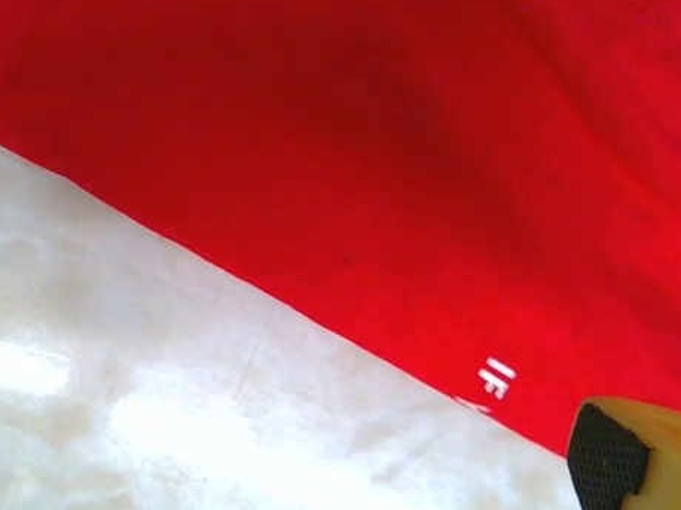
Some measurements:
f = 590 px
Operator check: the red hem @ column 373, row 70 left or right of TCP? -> Looks like right.
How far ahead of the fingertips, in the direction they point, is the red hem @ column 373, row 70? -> 8.0 centimeters or so.
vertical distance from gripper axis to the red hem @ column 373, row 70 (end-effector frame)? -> Approximately 3.8 centimeters up.
